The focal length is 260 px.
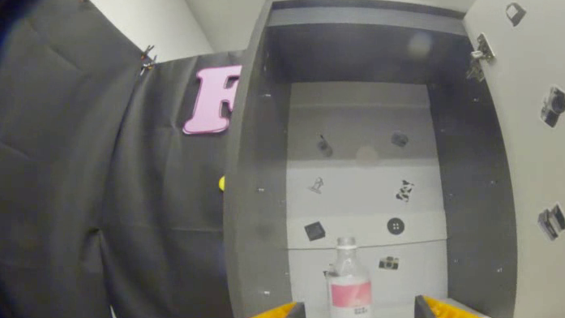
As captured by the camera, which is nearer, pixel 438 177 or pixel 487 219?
pixel 487 219

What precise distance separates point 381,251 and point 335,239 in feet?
0.353

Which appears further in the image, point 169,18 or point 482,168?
point 169,18

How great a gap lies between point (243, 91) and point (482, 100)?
38.6cm

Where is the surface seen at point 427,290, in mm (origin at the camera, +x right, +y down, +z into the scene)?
(308, 344, 450)

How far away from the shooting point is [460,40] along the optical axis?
359 mm

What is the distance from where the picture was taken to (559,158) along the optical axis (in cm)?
15.4

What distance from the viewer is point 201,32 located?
8.179 ft

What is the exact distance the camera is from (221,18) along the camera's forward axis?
7.635 ft

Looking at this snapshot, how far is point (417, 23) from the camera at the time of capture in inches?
14.41

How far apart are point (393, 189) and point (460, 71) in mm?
335

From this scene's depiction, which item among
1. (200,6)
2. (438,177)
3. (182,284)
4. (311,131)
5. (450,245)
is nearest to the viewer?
(450,245)

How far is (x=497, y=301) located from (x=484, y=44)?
494 mm

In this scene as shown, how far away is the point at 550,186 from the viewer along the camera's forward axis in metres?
0.168

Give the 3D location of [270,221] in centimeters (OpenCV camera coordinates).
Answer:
(-2.4, 11.9, 42.8)

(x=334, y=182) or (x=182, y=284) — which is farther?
(x=182, y=284)

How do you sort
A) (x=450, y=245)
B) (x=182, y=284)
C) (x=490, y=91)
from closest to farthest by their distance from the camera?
(x=490, y=91) → (x=450, y=245) → (x=182, y=284)

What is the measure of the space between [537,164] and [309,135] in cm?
50.2

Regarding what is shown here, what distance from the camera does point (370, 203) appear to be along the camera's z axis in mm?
547

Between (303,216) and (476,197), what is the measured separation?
1.202ft

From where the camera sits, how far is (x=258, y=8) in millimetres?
2166

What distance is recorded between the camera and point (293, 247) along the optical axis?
54.7cm

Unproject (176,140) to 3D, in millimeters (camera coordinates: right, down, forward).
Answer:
(-423, -82, 959)
